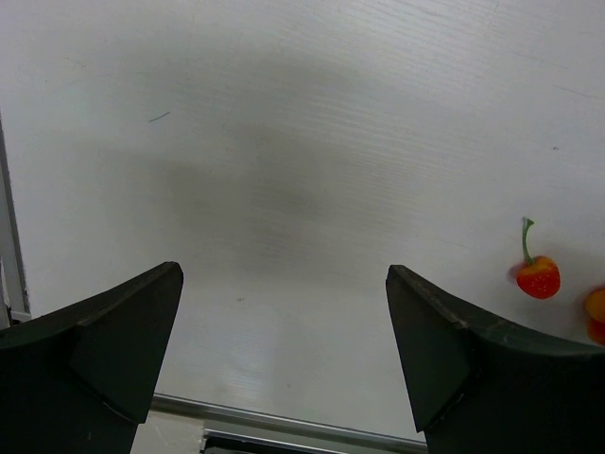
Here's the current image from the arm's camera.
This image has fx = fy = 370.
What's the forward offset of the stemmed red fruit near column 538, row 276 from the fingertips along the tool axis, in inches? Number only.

1.8

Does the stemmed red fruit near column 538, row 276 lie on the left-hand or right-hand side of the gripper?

right

